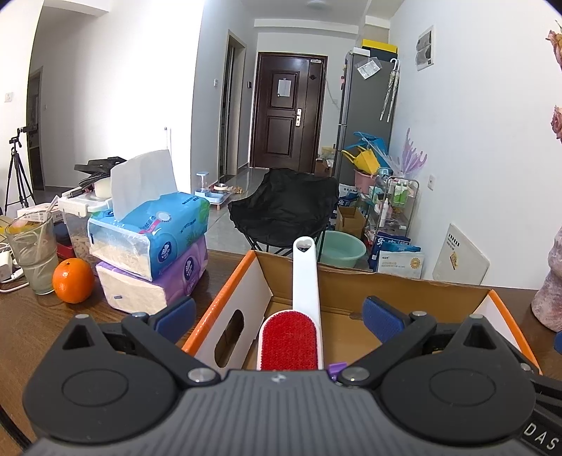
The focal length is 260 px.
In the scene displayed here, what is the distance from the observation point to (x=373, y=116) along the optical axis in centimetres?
242.8

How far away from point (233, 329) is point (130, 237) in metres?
0.135

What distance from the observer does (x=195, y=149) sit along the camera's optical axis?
2489 millimetres

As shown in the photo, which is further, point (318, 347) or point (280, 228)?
point (280, 228)

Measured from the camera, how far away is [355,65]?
2220mm

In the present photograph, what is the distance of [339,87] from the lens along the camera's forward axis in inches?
146.81

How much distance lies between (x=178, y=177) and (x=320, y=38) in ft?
10.692

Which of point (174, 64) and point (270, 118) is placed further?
point (270, 118)

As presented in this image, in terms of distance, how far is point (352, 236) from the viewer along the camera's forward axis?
2.031m

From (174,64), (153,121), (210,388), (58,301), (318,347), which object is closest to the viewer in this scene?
(210,388)

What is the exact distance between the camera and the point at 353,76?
2281 millimetres

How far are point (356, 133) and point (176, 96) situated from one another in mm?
1754

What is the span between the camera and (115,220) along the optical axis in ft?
0.772

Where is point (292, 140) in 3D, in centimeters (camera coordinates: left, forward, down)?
(-21.4, 427.1, -158.7)

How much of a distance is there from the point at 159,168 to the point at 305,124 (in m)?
4.253

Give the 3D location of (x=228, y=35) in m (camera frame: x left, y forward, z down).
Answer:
(0.634, 2.517, -2.462)

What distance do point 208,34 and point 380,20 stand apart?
2.165 meters

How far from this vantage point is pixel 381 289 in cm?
29.5

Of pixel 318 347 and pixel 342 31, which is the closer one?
pixel 318 347

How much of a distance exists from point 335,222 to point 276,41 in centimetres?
338.5

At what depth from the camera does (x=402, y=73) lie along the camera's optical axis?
6.678ft

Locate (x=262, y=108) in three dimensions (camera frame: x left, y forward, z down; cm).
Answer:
(29.2, 410.2, -213.6)

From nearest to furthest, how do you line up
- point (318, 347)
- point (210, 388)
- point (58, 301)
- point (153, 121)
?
1. point (210, 388)
2. point (318, 347)
3. point (58, 301)
4. point (153, 121)
